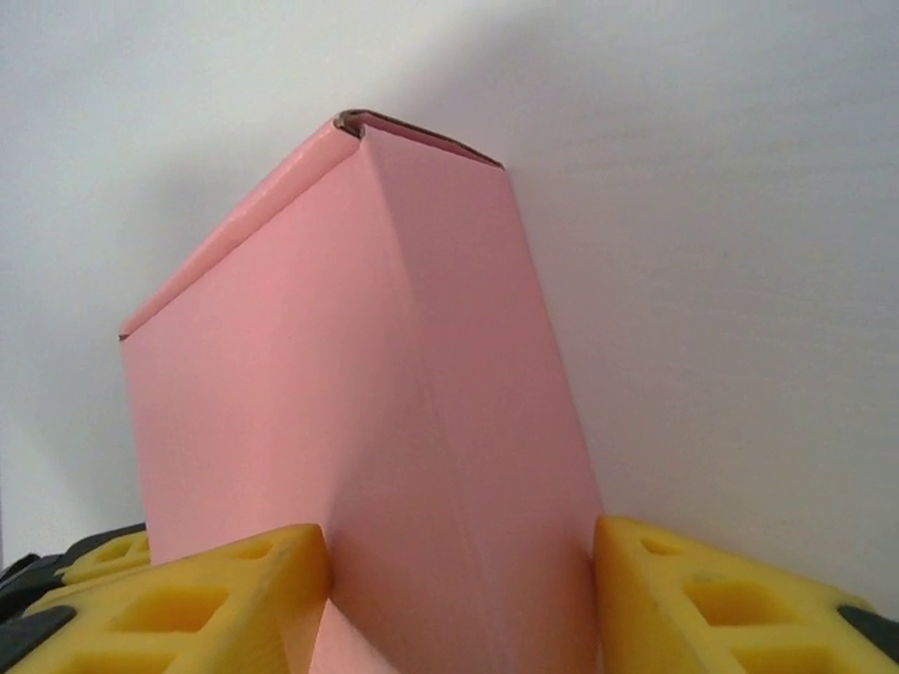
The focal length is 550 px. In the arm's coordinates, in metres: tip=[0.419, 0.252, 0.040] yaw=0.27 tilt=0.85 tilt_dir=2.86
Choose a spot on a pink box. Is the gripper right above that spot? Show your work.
Pink box: pixel (344, 365)
Spot straight below the gripper: (458, 544)
Gap right in the picture ≈ -0.007 m
Gap up in the picture ≈ 0.032 m
Picture right, in the arm's axes = (cos(yaw), sin(yaw)) = (cos(0.27), sin(0.27)) = (0.964, 0.267)
Picture up, in the arm's axes = (-sin(yaw), cos(yaw)) = (-0.267, 0.964)
Move = gap right · picture right + gap up · picture up = -0.007 · (0.964, 0.267) + 0.032 · (-0.267, 0.964) = (-0.015, 0.029) m
Target = tip + move = (0.419, 0.252) + (-0.015, 0.029) = (0.404, 0.281) m
Distance to move = √((-0.015)² + 0.029²) = 0.033 m
Lined up (within 0.02 m)? 0.033 ≥ 0.02, so no
